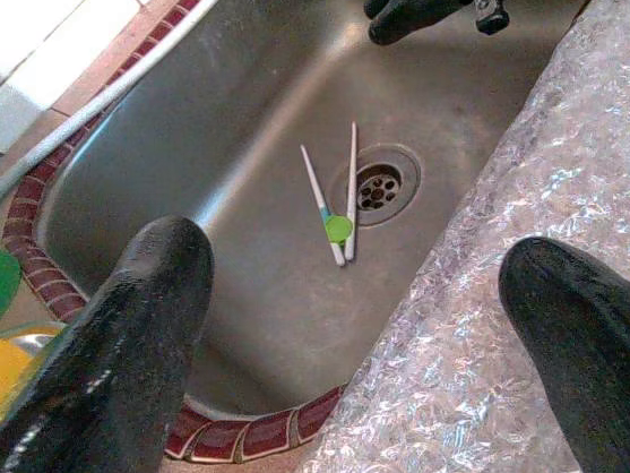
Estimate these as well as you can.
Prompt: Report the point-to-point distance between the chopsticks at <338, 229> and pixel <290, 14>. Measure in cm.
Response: About 23.0 centimeters

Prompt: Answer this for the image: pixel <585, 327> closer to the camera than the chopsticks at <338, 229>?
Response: Yes

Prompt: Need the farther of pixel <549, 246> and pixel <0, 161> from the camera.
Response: Pixel <0, 161>

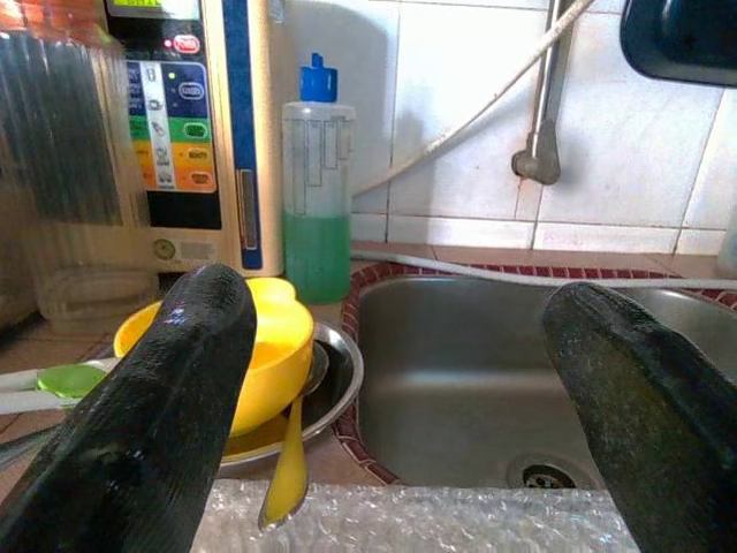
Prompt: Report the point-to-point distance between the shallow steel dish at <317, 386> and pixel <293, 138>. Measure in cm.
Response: About 20.3 centimeters

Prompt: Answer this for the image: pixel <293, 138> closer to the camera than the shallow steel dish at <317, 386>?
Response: No

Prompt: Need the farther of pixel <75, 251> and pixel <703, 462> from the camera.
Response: Pixel <75, 251>

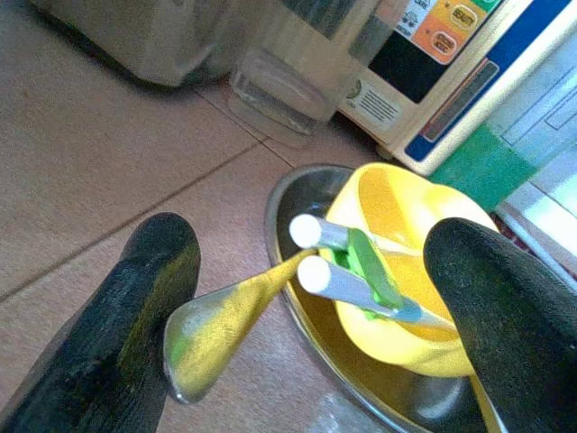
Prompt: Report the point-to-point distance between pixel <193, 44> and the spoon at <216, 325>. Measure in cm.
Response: About 19.0 centimeters

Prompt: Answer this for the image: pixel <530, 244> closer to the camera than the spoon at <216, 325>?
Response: No

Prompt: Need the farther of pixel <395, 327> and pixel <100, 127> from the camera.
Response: Pixel <100, 127>

